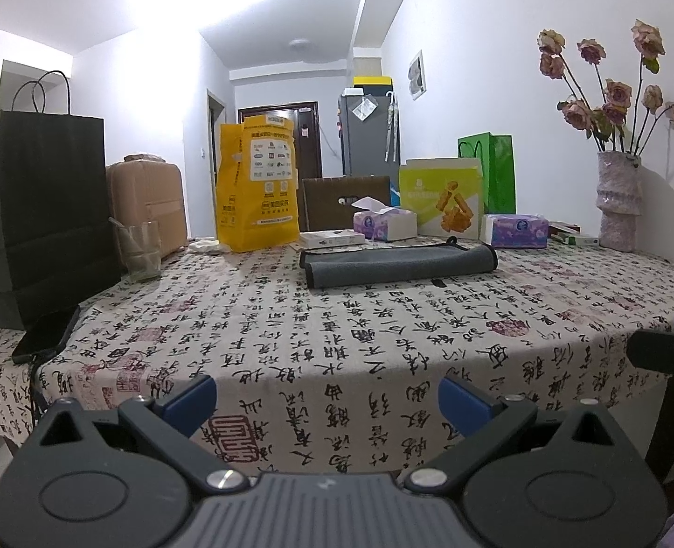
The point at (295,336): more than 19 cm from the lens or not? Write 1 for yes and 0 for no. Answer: 1
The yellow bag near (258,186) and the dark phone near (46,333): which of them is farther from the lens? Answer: The yellow bag.
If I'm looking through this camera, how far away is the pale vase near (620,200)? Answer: About 61.6 cm.
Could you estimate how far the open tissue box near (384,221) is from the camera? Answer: About 79.3 cm.
